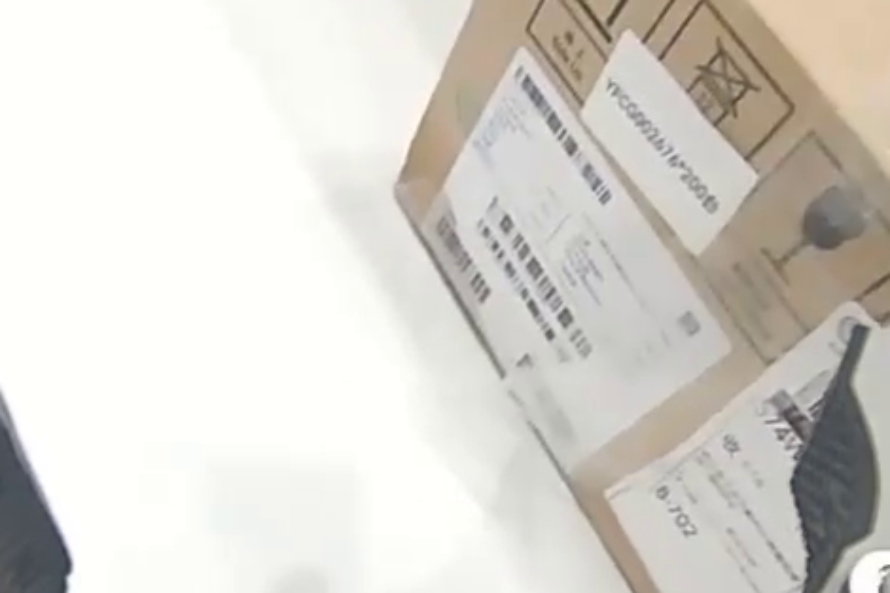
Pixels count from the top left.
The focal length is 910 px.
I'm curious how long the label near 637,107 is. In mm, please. About 49 mm.
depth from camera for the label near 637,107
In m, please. Depth: 0.218 m.
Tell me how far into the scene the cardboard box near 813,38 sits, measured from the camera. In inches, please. Looks like 7.1 in.
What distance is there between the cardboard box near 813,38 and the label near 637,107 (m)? Around 0.046 m, point to point.
